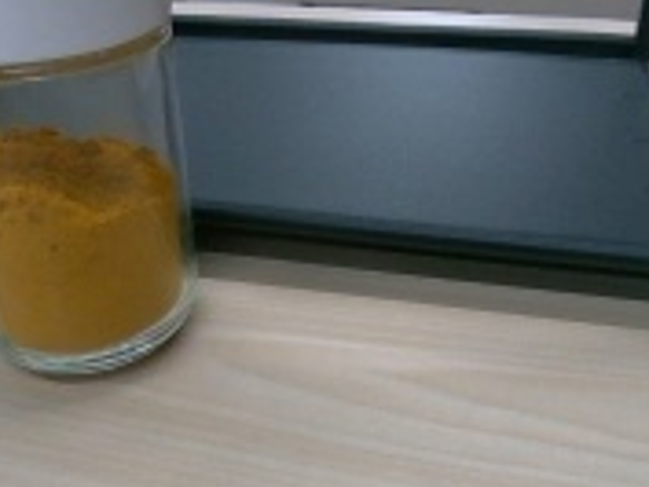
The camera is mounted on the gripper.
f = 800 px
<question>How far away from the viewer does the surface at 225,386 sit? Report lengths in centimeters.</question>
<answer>About 18.6 centimeters from the camera.</answer>
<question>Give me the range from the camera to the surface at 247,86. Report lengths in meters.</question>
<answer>Roughly 0.341 meters from the viewpoint.</answer>
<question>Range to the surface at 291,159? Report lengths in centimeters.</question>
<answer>Roughly 27.8 centimeters.</answer>
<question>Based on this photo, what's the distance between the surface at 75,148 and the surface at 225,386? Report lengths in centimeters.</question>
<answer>Estimated: 6.5 centimeters.</answer>
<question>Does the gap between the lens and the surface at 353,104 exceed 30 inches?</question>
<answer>no</answer>
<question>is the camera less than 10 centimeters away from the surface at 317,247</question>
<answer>no</answer>
